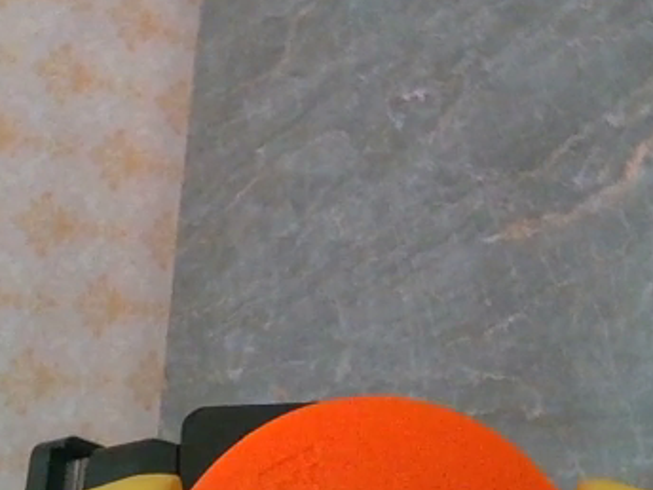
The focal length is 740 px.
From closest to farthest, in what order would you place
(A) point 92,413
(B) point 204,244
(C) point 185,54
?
(B) point 204,244 < (A) point 92,413 < (C) point 185,54

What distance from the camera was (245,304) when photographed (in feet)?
1.998

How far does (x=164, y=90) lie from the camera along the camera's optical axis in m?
0.781

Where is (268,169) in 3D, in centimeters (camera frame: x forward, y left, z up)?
(60.8, 4.6, 6.1)

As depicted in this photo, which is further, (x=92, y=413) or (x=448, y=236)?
(x=92, y=413)

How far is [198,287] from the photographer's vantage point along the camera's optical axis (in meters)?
0.667

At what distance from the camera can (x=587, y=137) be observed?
0.390 metres

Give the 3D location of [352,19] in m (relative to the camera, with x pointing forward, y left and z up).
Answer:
(0.550, -0.020, 0.167)

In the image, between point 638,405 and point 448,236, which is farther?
point 448,236

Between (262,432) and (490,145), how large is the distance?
38.1 centimetres

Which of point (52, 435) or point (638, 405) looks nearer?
point (638, 405)

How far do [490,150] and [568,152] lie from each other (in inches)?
2.11

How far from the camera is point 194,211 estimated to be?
2.251 feet

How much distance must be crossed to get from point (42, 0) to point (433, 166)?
438 millimetres

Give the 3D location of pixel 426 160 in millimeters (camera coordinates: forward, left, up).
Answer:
(478, -65, 55)

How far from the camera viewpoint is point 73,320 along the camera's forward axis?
717 mm

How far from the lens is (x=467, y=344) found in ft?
1.428

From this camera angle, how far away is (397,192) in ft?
1.622

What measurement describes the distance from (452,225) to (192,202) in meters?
0.310

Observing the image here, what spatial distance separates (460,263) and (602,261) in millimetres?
95

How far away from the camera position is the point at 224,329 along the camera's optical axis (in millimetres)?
628

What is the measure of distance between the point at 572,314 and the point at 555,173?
3.10 inches

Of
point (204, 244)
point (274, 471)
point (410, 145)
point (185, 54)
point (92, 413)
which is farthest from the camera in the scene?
point (185, 54)
